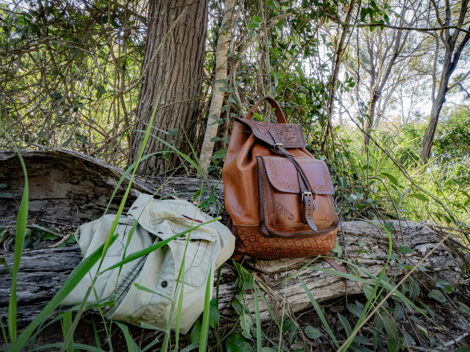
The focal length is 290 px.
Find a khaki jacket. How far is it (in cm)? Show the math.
Pixel: (155, 263)
Edges: (62, 302), (232, 235)
Apparent size = √((232 − 62)² + (302 − 235)²) = 183 px
True size ≈ 40.8 cm
Distance from the camera = focal length × true size / apparent size = 290 × 40.8 / 183 = 64.7 cm
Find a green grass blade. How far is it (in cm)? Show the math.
Pixel: (18, 254)
Edges: (10, 341), (19, 151)
Apparent size = √((19 − 10)² + (341 − 151)²) = 190 px
True size ≈ 26.8 cm
Distance from the camera = focal length × true size / apparent size = 290 × 26.8 / 190 = 40.9 cm
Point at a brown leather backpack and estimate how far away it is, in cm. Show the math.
Pixel: (277, 190)
Edges: (250, 110), (298, 255)
Apparent size = √((298 − 250)² + (255 − 110)²) = 153 px
True size ≈ 40.8 cm
Distance from the camera = focal length × true size / apparent size = 290 × 40.8 / 153 = 77.3 cm
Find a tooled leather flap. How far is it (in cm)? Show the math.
Pixel: (291, 179)
Edges: (264, 167), (332, 182)
Apparent size = √((332 − 264)² + (182 − 167)²) = 70 px
True size ≈ 18.9 cm
Distance from the camera = focal length × true size / apparent size = 290 × 18.9 / 70 = 78.3 cm
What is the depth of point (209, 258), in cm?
68.4
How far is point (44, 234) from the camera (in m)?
0.896
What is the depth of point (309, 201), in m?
0.743
